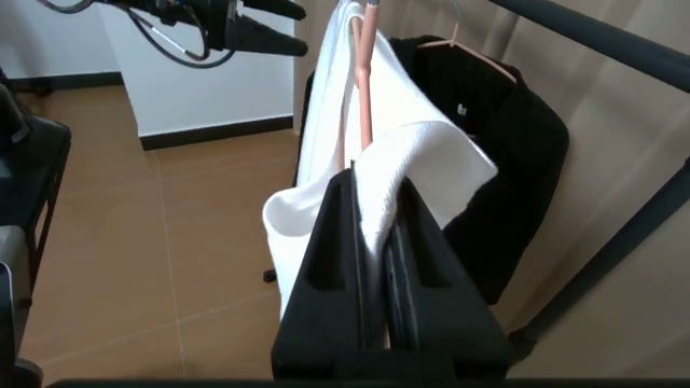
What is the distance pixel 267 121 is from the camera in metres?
2.038

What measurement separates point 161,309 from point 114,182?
0.764 meters

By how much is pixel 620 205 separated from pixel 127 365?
4.411 feet

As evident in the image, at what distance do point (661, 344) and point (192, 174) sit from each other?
177.8 cm

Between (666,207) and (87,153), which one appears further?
(87,153)

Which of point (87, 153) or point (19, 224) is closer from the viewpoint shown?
point (19, 224)

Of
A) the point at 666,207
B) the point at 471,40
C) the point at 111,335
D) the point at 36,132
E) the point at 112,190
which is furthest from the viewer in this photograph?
the point at 112,190

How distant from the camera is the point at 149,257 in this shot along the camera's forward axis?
53.42 inches

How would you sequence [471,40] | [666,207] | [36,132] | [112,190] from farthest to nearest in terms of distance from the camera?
1. [112,190]
2. [471,40]
3. [36,132]
4. [666,207]

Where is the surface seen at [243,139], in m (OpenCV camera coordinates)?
(-0.592, -0.327, 2.012)

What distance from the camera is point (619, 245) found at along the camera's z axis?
1.078ft

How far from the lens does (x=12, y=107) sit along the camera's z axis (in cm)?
43.4

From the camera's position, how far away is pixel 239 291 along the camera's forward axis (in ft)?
4.278

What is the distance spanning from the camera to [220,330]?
118.6 centimetres

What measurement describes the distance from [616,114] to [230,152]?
173.0cm

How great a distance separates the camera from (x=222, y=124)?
1.955 metres

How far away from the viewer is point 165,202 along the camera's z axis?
157.2cm

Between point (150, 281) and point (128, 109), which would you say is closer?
point (150, 281)

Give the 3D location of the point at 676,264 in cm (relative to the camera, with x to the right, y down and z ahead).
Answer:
(50.1, 10.4, 51.6)

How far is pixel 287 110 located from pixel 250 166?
45.5cm

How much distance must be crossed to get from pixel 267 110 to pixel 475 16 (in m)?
1.520

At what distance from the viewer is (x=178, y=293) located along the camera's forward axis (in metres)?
1.262

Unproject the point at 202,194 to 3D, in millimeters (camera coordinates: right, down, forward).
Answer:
(-679, -5, 1638)
